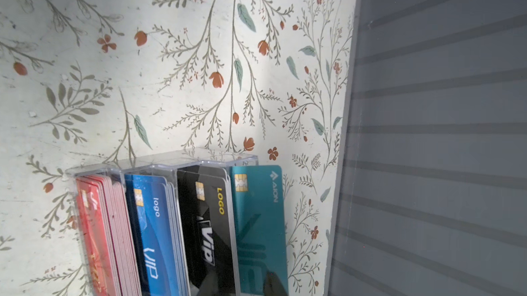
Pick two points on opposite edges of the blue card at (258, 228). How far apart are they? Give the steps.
Actual size ≈ 7.9 cm
Edge pixels: (255, 165), (262, 287)
Size in the image = √((262 - 255)² + (287 - 165)²) = 122 px
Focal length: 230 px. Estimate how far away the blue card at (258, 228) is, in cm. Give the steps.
Distance from the camera = focal length × actual size / size in the image = 230 × 7.9 / 122 = 14.9 cm
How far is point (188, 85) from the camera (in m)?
0.214
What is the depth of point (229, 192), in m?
0.131
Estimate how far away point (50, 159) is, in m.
0.160
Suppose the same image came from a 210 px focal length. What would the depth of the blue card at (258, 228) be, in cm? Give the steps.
Distance from the camera = focal length × actual size / size in the image = 210 × 7.9 / 122 = 13.6 cm
